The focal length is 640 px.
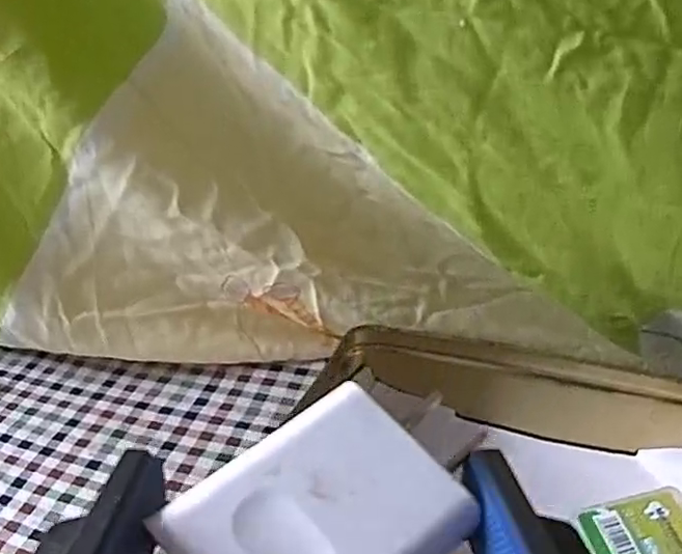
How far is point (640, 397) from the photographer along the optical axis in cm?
25.8

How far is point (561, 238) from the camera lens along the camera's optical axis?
10.43 inches

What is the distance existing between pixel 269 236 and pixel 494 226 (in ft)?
0.342

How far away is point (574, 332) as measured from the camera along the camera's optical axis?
0.304 m

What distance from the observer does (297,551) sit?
0.093m

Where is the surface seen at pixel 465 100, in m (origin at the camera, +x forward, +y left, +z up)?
(0.240, -0.049, 0.070)

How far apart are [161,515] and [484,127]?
0.198 meters

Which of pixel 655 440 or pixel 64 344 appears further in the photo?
pixel 64 344

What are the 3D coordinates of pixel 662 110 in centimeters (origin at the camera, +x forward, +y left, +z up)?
(22.2, -12.7, 6.6)

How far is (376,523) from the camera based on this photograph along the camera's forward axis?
9.7 centimetres

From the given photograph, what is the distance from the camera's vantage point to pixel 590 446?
27.4 cm

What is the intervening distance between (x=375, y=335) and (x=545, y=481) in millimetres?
101

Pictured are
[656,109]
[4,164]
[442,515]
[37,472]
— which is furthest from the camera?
[4,164]

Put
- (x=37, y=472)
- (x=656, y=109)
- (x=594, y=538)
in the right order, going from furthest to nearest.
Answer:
1. (x=37, y=472)
2. (x=656, y=109)
3. (x=594, y=538)

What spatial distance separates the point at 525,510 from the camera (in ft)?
0.310

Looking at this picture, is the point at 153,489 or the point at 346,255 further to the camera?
the point at 346,255

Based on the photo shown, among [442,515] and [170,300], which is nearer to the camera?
[442,515]

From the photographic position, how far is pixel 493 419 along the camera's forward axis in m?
0.287

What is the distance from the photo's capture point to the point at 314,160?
286mm

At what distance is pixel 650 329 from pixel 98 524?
276mm

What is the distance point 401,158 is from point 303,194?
0.172 ft

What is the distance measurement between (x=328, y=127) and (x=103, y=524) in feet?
0.700

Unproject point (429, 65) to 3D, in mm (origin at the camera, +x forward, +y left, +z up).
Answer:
(236, -35, 82)
